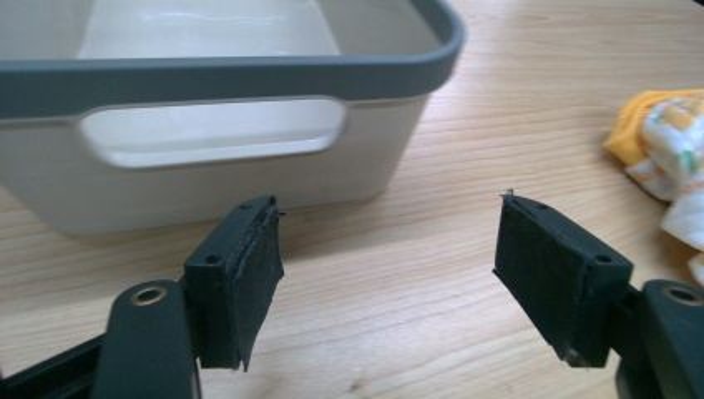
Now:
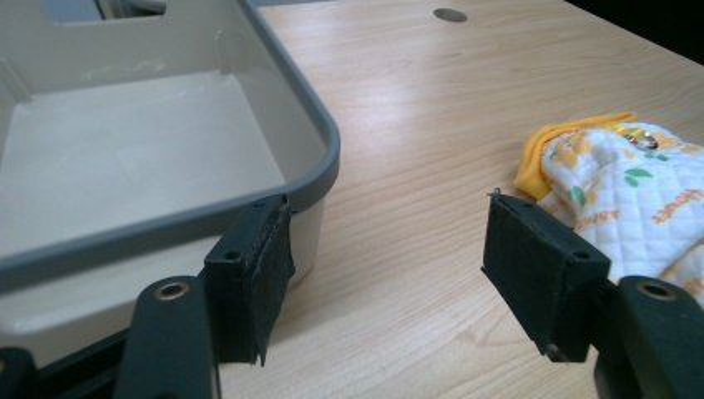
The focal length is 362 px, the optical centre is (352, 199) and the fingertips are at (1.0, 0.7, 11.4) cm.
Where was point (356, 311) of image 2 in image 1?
[429, 237]
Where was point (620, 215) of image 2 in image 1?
out of view
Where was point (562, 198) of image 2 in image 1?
[660, 166]
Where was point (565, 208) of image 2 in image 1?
[662, 177]
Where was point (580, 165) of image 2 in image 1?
[695, 128]
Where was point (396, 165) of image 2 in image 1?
[475, 109]
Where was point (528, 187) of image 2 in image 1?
[621, 150]
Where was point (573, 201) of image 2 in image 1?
[679, 167]
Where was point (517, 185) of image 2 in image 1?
[607, 147]
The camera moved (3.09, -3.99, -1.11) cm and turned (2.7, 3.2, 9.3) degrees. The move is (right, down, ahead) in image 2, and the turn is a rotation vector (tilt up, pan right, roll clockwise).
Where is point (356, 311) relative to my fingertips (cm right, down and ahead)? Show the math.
In image 1: (429, 237)
Lens distortion: small
Without the rotation = (429, 237) rotated by (-2.7, -3.2, -9.3) degrees = (415, 242)
Disparity in y = 242 - 311 = -69 px
Pixels from centre = 242 - 199 = 43 px
Depth = (focal length * move down - pixels from centre * move ahead) / disparity = (362 * (-3.99) - 43 * (-1.11)) / (-69) = (-1444.38 - (-47.73)) / (-69) = -1396.65 / (-69) = 20.2 cm
Right of the camera = (x - centre x) * depth / focal length = (356 - 352) * 20.2 / 362 = 0.2 cm
Down from the camera = (y - centre y) * depth / focal length = (311 - 199) * 20.2 / 362 = 6.2 cm
From the fingertips = (right, down, depth) - fingertips = (0.2, 6.2, 20.2) - (1.0, 0.7, 11.4) = (-0.8, 5.5, 8.8) cm
Between the fingers? no
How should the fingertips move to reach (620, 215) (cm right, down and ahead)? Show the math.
In image 1: out of view, so can't triangulate
Depth ≈ 20.0 cm
Right of the camera ≈ 15.0 cm
Down from the camera ≈ 0.9 cm
From the fingertips = (right, down, depth) - fingertips = (15.0, 0.9, 20.0) - (1.0, 0.7, 11.4) = (14.0, 0.2, 8.6) cm
Between the fingers? no
